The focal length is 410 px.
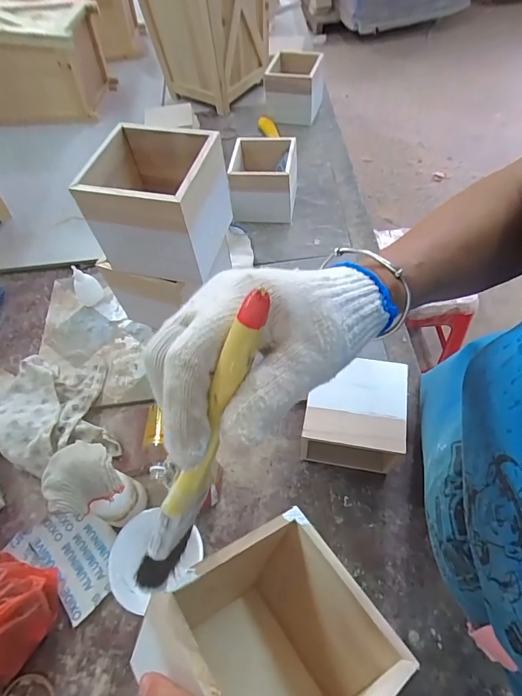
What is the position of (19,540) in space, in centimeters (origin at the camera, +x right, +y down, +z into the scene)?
(-33.1, 26.3, 55.5)

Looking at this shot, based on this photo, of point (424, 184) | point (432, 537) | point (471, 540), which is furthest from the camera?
point (424, 184)

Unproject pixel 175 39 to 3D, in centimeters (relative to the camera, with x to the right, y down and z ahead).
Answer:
(-21.5, -78.1, 102.6)

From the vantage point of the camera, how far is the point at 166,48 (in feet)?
3.492

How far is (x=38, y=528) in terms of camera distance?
1.847ft

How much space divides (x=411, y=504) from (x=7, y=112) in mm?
1408

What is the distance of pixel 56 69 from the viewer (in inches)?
40.34

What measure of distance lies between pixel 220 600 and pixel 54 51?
1228mm

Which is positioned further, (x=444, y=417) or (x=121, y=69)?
(x=121, y=69)

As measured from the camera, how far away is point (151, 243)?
1.449 ft

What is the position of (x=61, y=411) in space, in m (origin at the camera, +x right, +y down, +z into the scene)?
(-0.309, 0.098, 0.630)

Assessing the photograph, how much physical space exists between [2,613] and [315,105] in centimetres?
114.4

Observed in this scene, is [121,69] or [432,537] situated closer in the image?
[432,537]

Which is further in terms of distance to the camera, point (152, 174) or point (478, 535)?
point (152, 174)

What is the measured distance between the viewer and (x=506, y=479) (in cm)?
24.8

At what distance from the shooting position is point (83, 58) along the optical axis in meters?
1.055

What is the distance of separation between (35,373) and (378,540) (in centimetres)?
57.2

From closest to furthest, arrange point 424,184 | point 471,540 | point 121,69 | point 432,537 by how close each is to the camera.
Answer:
point 471,540 → point 432,537 → point 121,69 → point 424,184

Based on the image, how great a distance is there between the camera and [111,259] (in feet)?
1.604

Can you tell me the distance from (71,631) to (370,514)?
0.406m

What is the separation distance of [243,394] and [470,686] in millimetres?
496

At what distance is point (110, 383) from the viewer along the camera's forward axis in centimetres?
68.1

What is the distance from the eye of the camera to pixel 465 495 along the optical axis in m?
0.307
